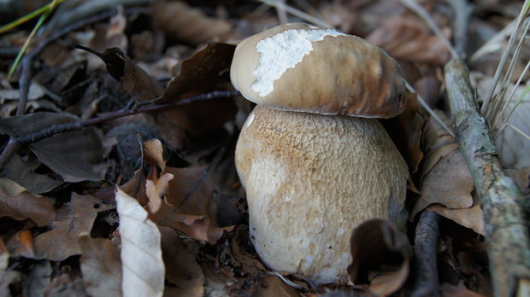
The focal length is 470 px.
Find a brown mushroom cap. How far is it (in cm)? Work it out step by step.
Position in the image: (317, 72)
Edges: (233, 59), (404, 88)
Apparent span = √((404 - 233)² + (88 - 59)²) = 173 px
True span ≈ 6.9 cm
Depth = focal length · true span / apparent span = 470 · 6.9 / 173 = 18.7 cm
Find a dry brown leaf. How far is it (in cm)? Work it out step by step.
Position in the image: (193, 84)
Edges: (172, 148), (225, 43)
Apparent span = √((225 - 172)² + (148 - 43)²) = 118 px
True span ≈ 6.3 cm
Depth = focal length · true span / apparent span = 470 · 6.3 / 118 = 25.1 cm
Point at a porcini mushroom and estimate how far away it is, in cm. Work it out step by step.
Position in the image: (317, 143)
Edges: (315, 28), (317, 282)
Apparent span = √((317 - 315)² + (282 - 28)²) = 254 px
True span ≈ 10.8 cm
Depth = focal length · true span / apparent span = 470 · 10.8 / 254 = 20.0 cm
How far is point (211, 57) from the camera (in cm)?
23.8
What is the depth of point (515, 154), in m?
0.239
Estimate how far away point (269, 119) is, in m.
0.214
